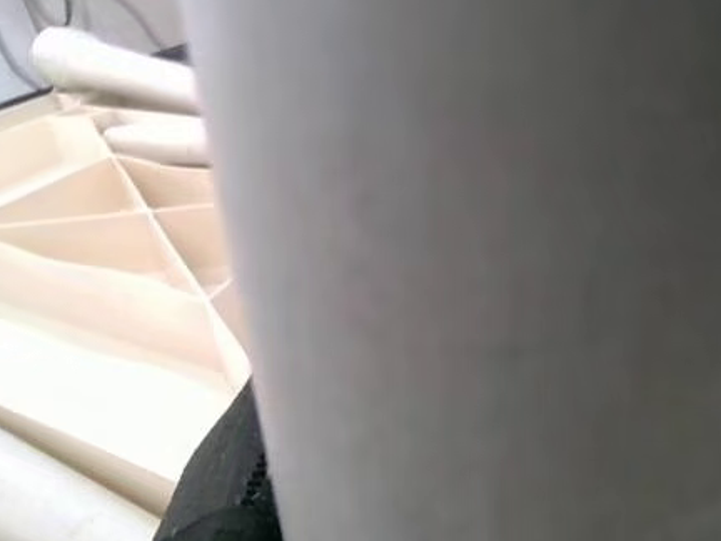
From the viewpoint of this photo, the spot at pixel <476, 323> is 4.8 cm away.
The range from the camera to the spot at pixel <638, 239> is 4.3 cm.
From the lens, the spot at pixel <544, 5> is about 3.9 cm away.
